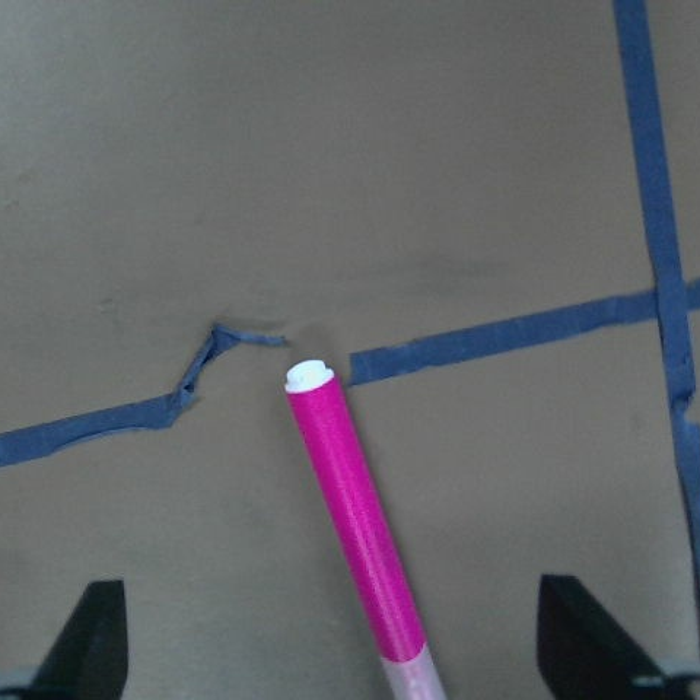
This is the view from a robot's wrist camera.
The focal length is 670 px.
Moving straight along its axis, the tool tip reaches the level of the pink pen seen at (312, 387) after 1.6 in.
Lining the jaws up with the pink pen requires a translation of 0.1 in to the left and 1.7 in up.
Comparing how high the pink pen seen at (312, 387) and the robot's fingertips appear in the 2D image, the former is higher.
